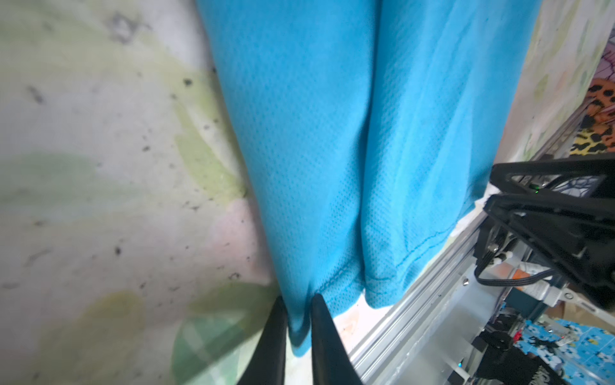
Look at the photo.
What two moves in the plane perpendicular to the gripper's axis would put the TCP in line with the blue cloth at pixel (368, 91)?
Go 1.0 in right and 3.2 in up.
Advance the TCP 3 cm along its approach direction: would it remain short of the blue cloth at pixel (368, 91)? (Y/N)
N
